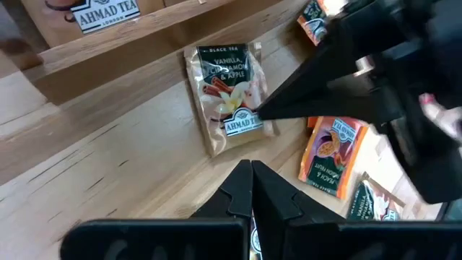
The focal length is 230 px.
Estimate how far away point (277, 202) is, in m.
0.07
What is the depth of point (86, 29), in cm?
11.7
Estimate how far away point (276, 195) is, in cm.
7.2
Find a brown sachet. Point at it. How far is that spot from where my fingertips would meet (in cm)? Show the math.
Where the fingertips would meet: at (254, 173), depth ~ 11.0 cm
Brown sachet: at (225, 71), depth ~ 17.1 cm
Forward = object depth - fingertip depth = 17.1 - 11.0 = 6.1 cm
Right of the fingertips ~ -1.5 cm
Down from the fingertips ~ -6.3 cm
Distance = sqrt(forward**2 + right**2 + down**2) = sqrt(6.1**2 + (-1.5)**2 + (-6.3)**2) = 8.9 cm
